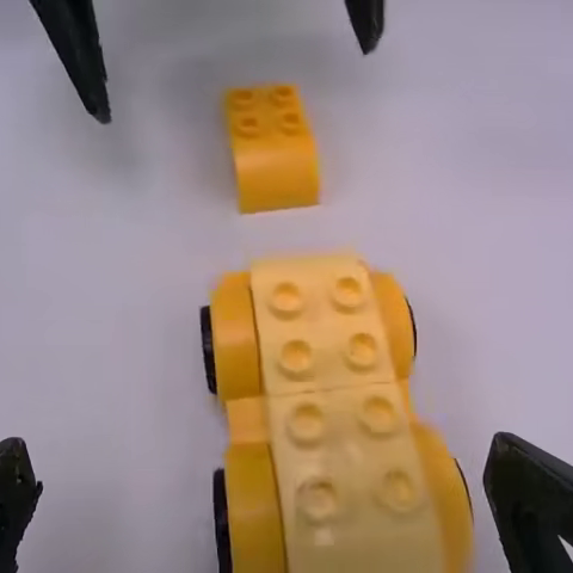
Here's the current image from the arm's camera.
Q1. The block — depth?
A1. 17.5 cm

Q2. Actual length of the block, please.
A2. 5.2 cm

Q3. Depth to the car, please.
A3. 10.8 cm

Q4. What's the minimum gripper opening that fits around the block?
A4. 3.2 cm

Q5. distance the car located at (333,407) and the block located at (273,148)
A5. 10.5 cm

